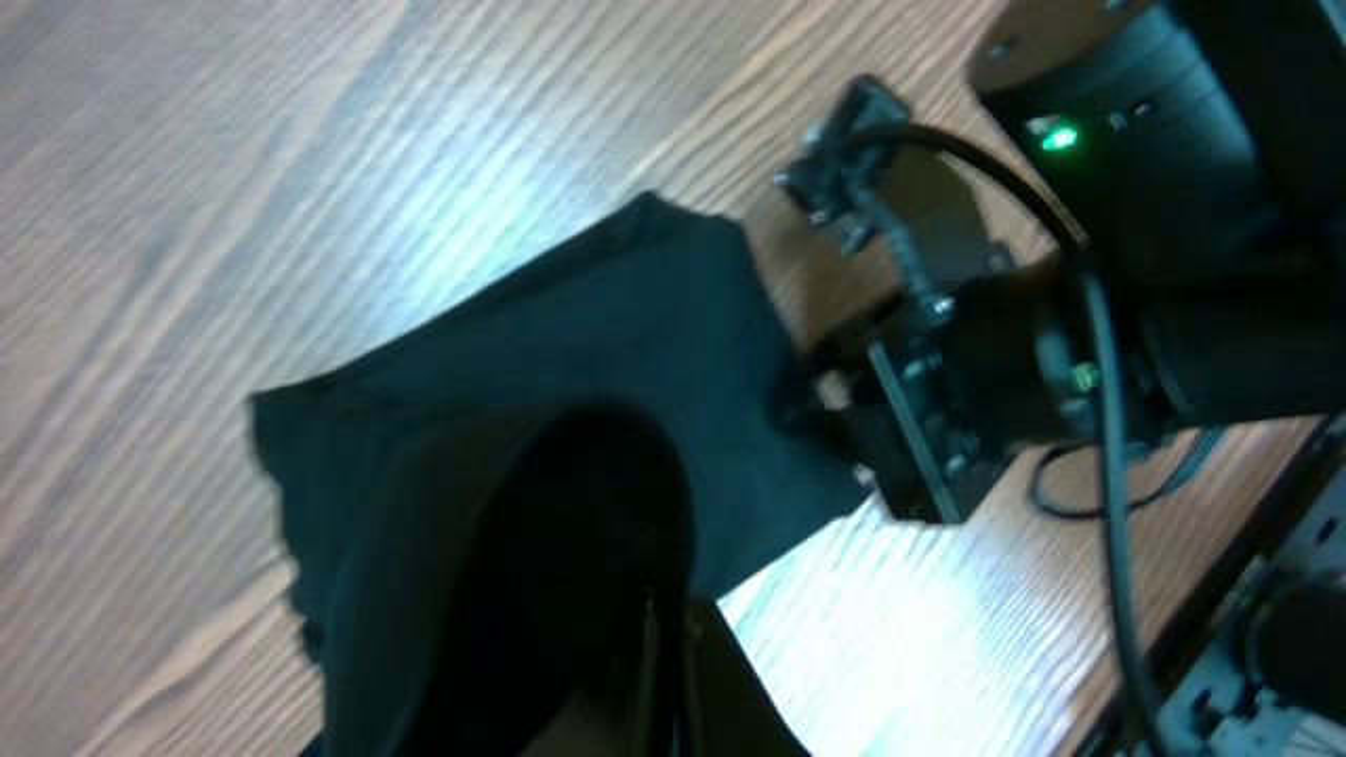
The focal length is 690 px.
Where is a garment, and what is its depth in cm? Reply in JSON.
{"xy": [615, 354], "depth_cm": 30.3}
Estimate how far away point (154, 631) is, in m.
0.279
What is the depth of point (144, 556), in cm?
27.8
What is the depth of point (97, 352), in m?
0.275
